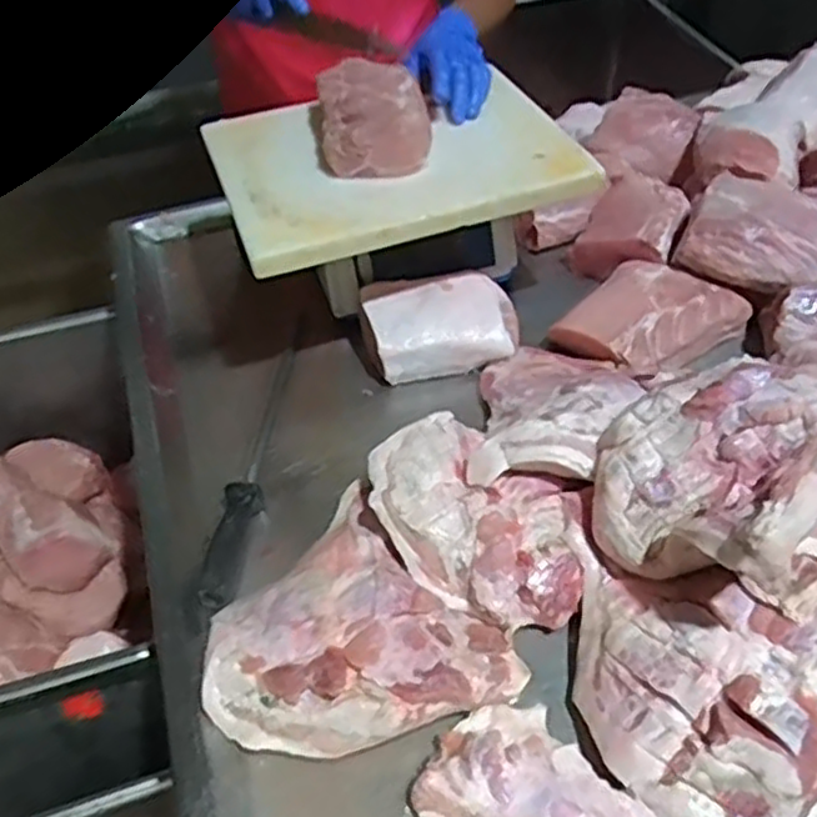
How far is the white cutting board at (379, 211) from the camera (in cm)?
89.5
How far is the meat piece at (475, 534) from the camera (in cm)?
67.8
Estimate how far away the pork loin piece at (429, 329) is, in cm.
88.2
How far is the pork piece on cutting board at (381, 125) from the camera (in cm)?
88.6
